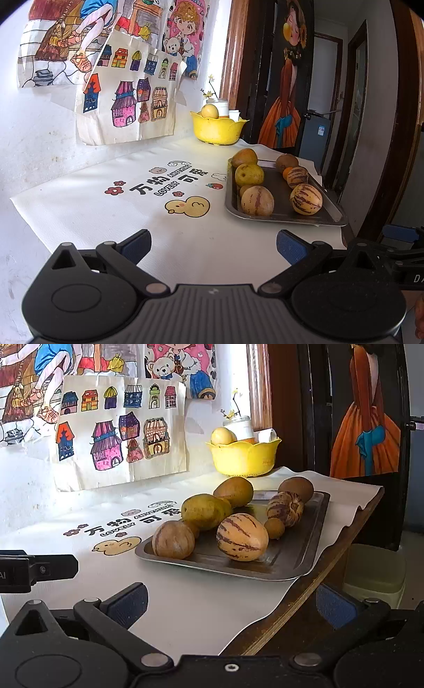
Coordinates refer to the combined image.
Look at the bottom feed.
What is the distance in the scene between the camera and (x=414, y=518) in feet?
4.832

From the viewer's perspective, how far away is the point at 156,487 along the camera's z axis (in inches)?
26.13

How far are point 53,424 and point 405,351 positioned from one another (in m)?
2.539

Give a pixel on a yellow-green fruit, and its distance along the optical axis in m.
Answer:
(206, 511), 0.344 m

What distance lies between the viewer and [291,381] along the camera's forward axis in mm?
785

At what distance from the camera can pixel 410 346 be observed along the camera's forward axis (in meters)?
1.395

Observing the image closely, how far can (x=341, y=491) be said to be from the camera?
51.5 cm

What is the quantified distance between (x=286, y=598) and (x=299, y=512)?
15.1 cm

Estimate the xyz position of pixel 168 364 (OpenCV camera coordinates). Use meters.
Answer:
(-0.123, -0.403, 0.610)

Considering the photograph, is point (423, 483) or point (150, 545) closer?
point (150, 545)

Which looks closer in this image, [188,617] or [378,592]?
[188,617]

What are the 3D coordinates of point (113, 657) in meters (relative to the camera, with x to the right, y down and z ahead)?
(-0.025, 0.035, 0.055)

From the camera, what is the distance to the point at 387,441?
1062 mm

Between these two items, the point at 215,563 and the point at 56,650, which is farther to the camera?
the point at 215,563

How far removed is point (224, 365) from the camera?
743mm

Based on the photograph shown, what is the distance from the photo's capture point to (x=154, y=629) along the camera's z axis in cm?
18.8

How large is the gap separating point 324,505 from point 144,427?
0.458 meters

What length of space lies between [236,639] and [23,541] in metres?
0.409
